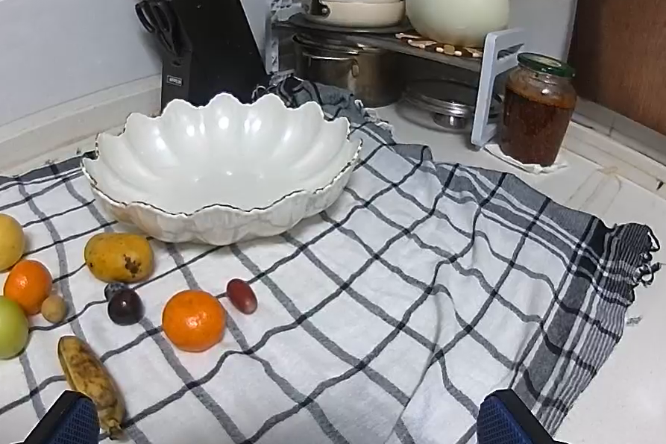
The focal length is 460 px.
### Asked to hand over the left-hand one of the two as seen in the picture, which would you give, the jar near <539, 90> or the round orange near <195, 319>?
the round orange

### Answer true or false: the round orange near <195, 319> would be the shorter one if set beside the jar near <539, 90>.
true

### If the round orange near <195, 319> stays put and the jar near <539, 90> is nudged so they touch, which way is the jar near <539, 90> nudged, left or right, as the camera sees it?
left

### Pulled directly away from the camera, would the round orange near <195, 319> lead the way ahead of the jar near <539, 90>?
no

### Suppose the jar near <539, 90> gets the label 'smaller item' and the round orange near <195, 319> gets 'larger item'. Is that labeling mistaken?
yes

